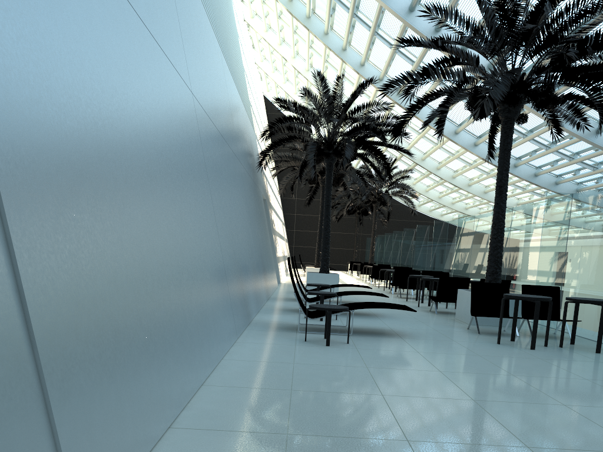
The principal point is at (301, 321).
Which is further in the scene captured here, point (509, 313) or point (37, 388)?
point (509, 313)

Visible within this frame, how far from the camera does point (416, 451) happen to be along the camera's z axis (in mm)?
3313

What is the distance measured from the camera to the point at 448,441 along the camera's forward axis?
3.53 meters

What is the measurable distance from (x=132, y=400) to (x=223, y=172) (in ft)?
20.7

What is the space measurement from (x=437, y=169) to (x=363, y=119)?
1431 centimetres

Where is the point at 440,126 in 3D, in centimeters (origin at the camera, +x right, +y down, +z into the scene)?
(248, -348, 915)

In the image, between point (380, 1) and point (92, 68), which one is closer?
point (92, 68)

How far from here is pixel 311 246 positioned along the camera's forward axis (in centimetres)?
4059

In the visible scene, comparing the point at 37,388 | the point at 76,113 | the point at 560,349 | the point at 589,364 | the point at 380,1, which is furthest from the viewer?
the point at 380,1

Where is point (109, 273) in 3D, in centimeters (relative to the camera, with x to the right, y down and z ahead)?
(-108, -27, 288)

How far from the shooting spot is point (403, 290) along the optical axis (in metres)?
20.2

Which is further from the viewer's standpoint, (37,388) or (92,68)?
(92,68)

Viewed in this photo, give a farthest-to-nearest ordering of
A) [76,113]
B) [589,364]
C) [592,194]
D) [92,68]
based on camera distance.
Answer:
1. [592,194]
2. [589,364]
3. [92,68]
4. [76,113]

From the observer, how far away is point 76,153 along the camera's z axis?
2.69 meters

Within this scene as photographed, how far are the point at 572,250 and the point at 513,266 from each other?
2.72 metres

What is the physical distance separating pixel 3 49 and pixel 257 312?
8083 millimetres

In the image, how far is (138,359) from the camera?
10.2 ft

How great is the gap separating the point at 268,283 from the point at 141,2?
9.74m

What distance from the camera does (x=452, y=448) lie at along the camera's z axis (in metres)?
3.40

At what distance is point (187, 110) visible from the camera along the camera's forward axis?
6.12 m

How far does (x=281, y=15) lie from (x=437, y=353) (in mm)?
22940

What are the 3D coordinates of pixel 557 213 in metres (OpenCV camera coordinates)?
(4.94, -2.07, 9.89)

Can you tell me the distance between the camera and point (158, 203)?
13.6 feet
